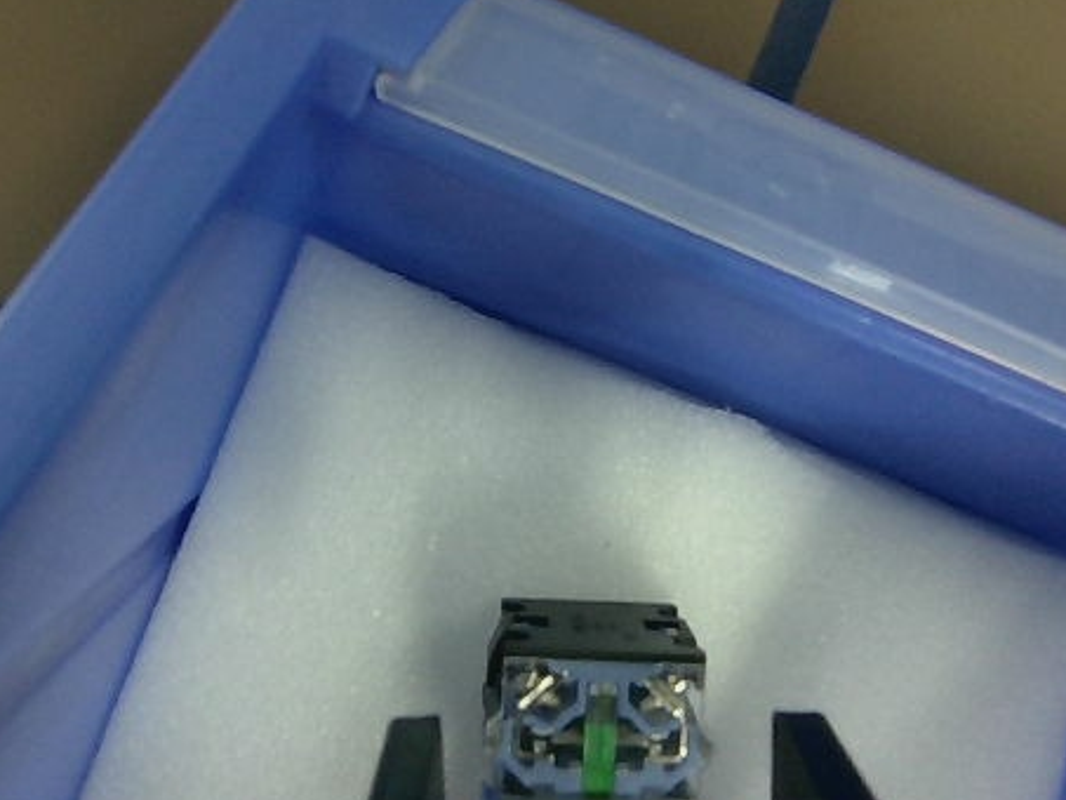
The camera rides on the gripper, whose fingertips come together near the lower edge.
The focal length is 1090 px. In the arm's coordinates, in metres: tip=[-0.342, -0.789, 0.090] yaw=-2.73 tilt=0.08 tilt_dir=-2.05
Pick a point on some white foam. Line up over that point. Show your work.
White foam: at (356, 525)
Going straight down, the gripper lands at: (601, 762)
Offset right in the picture: about -0.038 m
Offset up in the picture: about 0.030 m
Picture right, in the arm's axes = (cos(yaw), sin(yaw)) = (cos(-2.73), sin(-2.73)) = (-0.916, -0.400)
Picture up, in the arm's axes = (-sin(yaw), cos(yaw)) = (0.400, -0.916)
Move = offset right * picture right + offset up * picture up = -0.038 * (-0.916, -0.400) + 0.030 * (0.400, -0.916) = (0.047, -0.012) m
New position = tip + move = (-0.342, -0.789) + (0.047, -0.012) = (-0.295, -0.801) m
Length of the move = sqrt(0.047^2 + (-0.012)^2) = 0.049 m
Lined up already (within 0.02 m)? 0.049 >= 0.02, so no
